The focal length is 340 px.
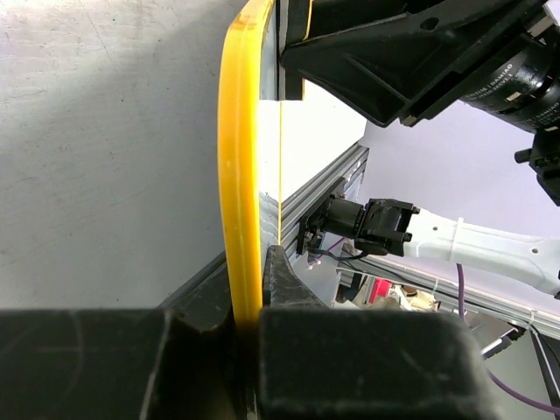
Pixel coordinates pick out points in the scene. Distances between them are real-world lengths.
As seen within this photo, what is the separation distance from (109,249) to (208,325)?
153 millimetres

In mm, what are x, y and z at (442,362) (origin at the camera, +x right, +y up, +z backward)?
(15, -14, -31)

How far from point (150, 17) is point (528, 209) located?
809mm

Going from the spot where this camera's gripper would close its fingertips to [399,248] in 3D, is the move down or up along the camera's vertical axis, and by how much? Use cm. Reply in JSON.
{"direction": "down", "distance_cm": 3.6}

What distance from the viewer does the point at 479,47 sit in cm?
17.2

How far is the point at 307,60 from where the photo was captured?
0.643ft

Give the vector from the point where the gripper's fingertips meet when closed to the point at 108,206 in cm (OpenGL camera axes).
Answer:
(-8.5, 2.0, -3.6)

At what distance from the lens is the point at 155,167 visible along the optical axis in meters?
0.21

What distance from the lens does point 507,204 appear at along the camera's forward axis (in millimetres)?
726

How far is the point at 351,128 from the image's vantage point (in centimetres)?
62.6

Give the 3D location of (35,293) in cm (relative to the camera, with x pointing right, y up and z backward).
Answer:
(-11.3, -3.8, -16.2)

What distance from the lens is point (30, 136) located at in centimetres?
14.0

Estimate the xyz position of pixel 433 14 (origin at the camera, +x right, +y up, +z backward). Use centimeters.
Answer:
(8.0, 10.0, -17.1)

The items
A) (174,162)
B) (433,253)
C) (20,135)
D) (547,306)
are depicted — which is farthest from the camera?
(547,306)

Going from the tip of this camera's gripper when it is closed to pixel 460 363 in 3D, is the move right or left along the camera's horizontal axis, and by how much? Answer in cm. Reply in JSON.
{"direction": "right", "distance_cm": 2.2}

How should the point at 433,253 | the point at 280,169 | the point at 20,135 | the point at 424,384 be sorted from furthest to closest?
the point at 433,253 > the point at 280,169 > the point at 20,135 > the point at 424,384

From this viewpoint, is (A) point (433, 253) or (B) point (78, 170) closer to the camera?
(B) point (78, 170)

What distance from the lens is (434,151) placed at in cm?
75.0

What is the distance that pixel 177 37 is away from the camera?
19.5 cm

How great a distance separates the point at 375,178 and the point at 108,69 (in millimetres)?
753

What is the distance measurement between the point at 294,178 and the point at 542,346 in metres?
0.76

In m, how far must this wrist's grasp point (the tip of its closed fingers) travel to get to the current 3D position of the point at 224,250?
0.18

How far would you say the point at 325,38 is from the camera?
0.19 m

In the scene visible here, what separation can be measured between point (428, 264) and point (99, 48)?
2.811 feet

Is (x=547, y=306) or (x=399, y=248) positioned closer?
(x=399, y=248)

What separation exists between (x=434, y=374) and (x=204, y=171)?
0.24 m
